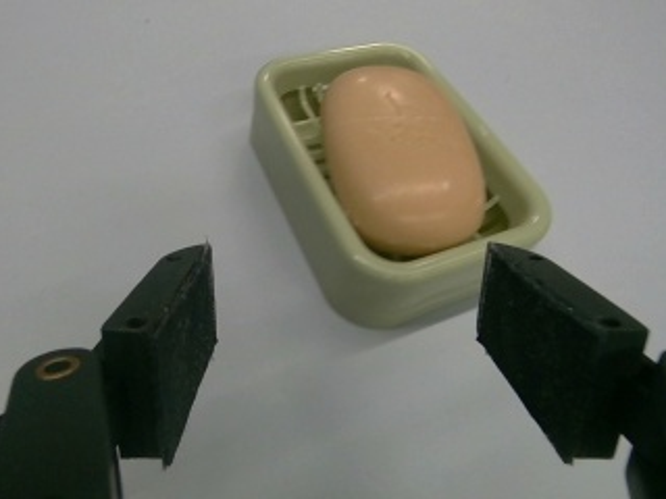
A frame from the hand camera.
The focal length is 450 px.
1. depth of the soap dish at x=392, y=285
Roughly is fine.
14 cm
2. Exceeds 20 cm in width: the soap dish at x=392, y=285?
nope
